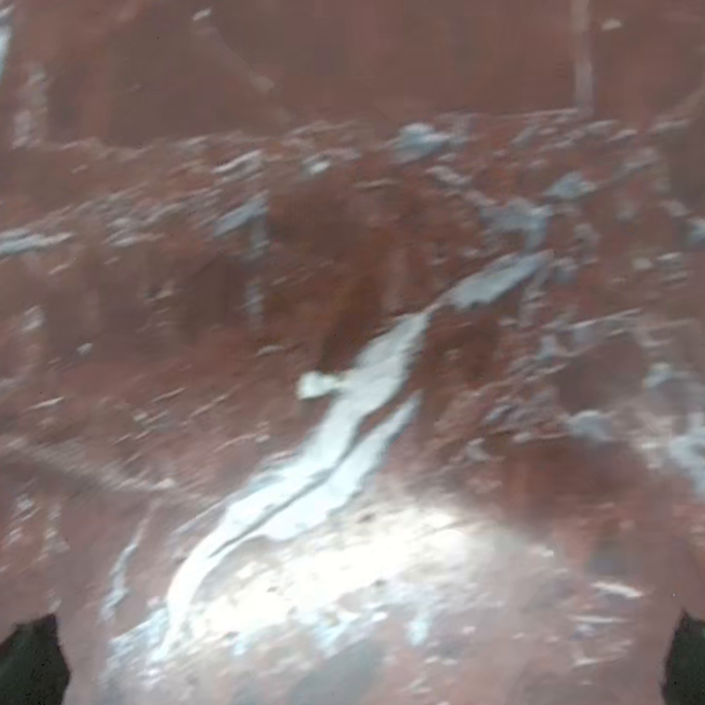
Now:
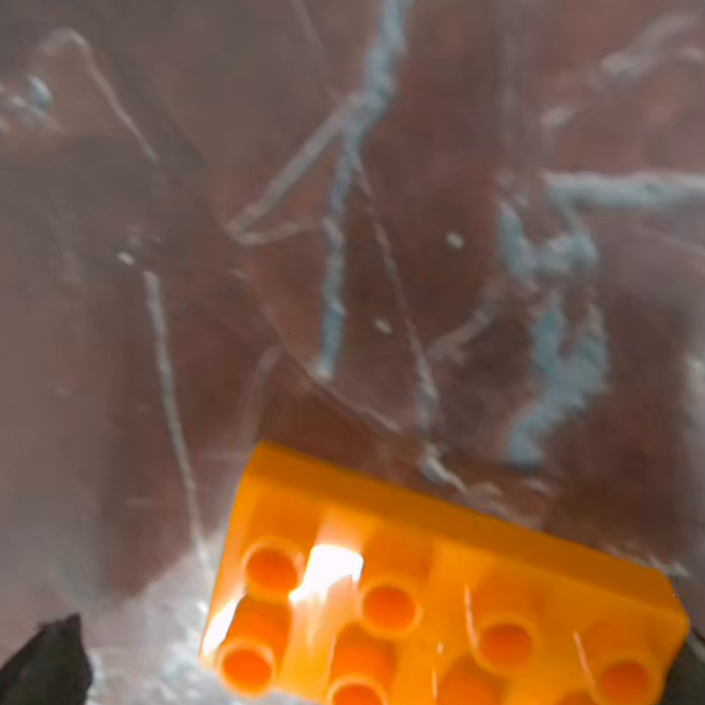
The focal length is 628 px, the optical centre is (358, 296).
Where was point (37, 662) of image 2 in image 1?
on the gripper
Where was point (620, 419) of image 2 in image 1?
out of view
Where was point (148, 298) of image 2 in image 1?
out of view
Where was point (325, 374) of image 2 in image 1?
out of view
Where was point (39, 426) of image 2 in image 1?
out of view
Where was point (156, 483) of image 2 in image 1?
out of view
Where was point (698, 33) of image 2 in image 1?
out of view
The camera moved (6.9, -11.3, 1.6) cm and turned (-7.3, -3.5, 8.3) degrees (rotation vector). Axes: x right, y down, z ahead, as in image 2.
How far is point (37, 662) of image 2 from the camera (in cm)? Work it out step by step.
In image 1: it moves with the camera, so can't triangulate
Estimated depth: about 8.4 cm
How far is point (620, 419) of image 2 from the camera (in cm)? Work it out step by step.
In image 1: out of view, so can't triangulate
Estimated depth: about 8.8 cm
